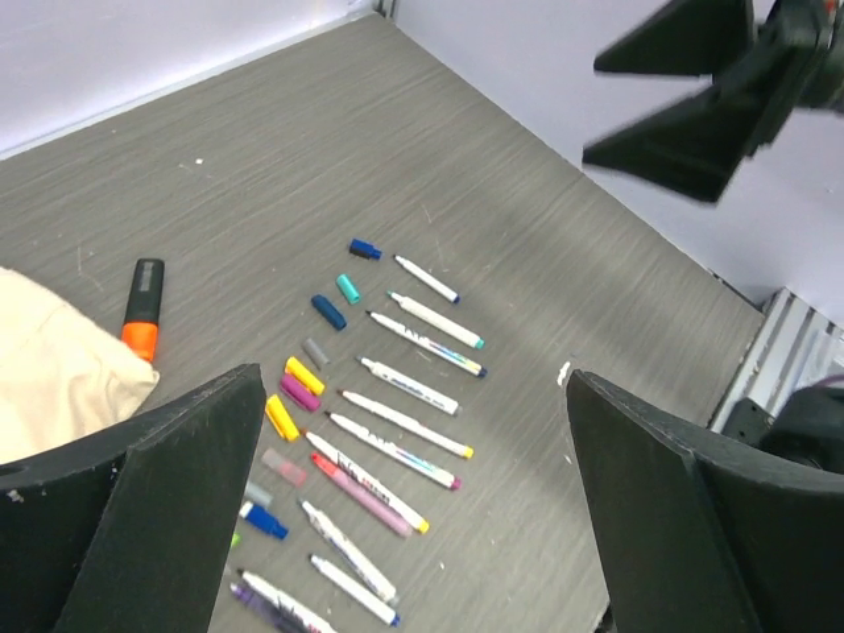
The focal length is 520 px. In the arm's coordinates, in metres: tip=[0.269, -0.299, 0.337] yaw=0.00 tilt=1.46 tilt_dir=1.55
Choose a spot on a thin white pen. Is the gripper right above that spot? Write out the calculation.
Thin white pen: pixel (435, 474)
Spot straight below the gripper: (330, 551)
Error right in the picture ≈ 0.084 m
Error up in the picture ≈ 0.065 m
Picture right, in the arm's axes = (cos(yaw), sin(yaw)) = (cos(0.00), sin(0.00)) = (1.000, 0.000)
Picture up, in the arm's axes = (-sin(yaw), cos(yaw)) = (0.000, 1.000)
Move = error right · picture right + error up · picture up = 0.084 · (1.000, 0.000) + 0.065 · (0.000, 1.000) = (0.084, 0.065) m
New position = tip + move = (0.269, -0.299) + (0.084, 0.065) = (0.353, -0.234) m
Distance to move = √(0.084² + 0.065²) = 0.106 m
Lined up (within 0.02 m)? 0.106 ≥ 0.02, so no
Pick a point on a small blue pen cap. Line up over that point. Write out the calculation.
Small blue pen cap: pixel (321, 302)
Spot straight below the gripper: (330, 551)
Error right in the picture ≈ -0.033 m
Error up in the picture ≈ 0.221 m
Picture right, in the arm's axes = (cos(yaw), sin(yaw)) = (cos(0.00), sin(0.00)) = (1.000, 0.000)
Picture up, in the arm's axes = (-sin(yaw), cos(yaw)) = (0.000, 1.000)
Move = error right · picture right + error up · picture up = -0.033 · (1.000, 0.000) + 0.221 · (0.000, 1.000) = (-0.033, 0.221) m
New position = tip + move = (0.269, -0.299) + (-0.033, 0.221) = (0.236, -0.078) m
Distance to move = √((-0.033)² + 0.221²) = 0.223 m
Already lined up (within 0.02 m)? 0.223 ≥ 0.02, so no
